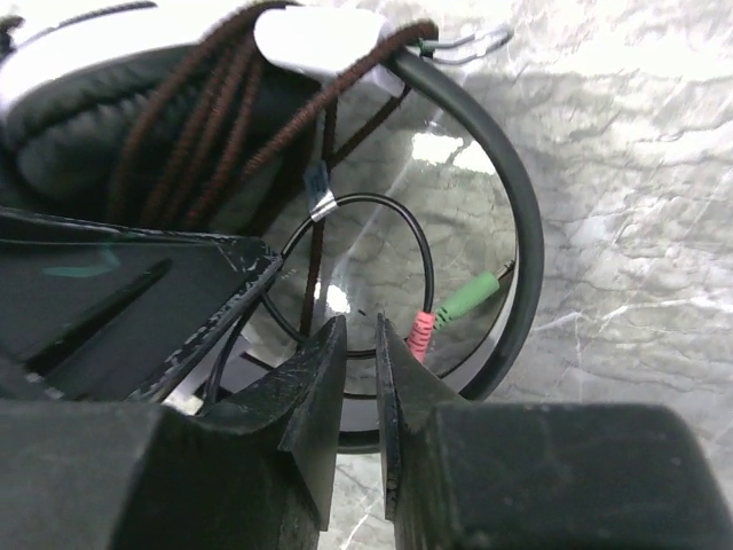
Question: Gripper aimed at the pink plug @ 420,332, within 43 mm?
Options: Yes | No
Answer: Yes

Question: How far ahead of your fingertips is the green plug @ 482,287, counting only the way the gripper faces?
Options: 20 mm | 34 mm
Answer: 20 mm

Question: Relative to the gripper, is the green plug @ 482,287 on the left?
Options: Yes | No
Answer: No

